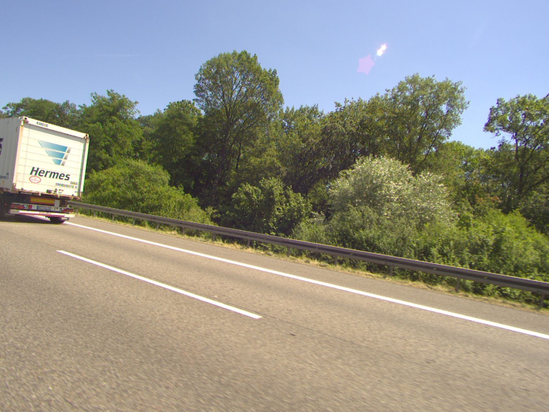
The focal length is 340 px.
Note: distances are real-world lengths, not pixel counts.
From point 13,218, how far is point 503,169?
173 feet

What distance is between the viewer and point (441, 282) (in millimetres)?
12110

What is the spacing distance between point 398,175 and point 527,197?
32643 mm

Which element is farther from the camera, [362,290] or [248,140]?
[248,140]

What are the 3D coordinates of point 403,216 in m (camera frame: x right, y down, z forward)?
(6.43, 0.53, 16.91)

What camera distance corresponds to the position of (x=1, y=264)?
609 centimetres

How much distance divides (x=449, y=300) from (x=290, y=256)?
795 centimetres

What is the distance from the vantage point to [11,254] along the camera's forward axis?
7095mm

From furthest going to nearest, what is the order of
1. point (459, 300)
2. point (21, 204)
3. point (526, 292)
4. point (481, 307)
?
point (21, 204) → point (526, 292) → point (459, 300) → point (481, 307)

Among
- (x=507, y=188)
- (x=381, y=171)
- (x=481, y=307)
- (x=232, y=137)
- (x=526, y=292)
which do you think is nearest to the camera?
(x=481, y=307)

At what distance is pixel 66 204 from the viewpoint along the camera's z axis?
13.2 m

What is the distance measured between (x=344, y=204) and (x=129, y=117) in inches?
1954

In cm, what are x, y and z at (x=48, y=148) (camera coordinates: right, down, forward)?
(-823, -203, 1235)

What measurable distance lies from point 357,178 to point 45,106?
7995 cm

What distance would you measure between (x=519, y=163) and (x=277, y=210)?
37.9 meters

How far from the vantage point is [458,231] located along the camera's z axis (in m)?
14.8

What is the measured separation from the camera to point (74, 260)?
7.44m

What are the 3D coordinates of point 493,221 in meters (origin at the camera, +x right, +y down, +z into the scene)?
(10.17, 0.69, 15.75)

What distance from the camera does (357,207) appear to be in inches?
666

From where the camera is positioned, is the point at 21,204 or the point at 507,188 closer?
the point at 21,204

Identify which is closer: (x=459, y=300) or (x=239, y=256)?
(x=459, y=300)

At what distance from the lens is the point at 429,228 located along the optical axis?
51.9ft

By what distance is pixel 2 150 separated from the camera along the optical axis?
42.9ft
